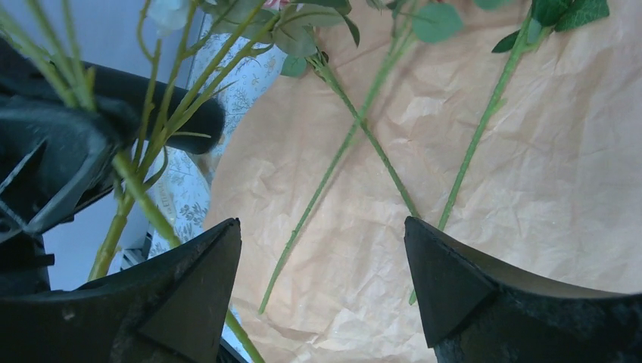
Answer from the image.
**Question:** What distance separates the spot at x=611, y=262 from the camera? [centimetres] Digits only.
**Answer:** 20.8

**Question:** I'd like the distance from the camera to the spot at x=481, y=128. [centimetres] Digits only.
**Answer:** 26.9

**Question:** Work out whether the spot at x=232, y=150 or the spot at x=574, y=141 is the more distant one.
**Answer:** spot at x=232, y=150

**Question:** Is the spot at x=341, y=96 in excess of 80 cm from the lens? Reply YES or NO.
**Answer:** NO

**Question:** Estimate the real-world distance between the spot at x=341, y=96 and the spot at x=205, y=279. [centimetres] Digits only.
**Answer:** 29.8

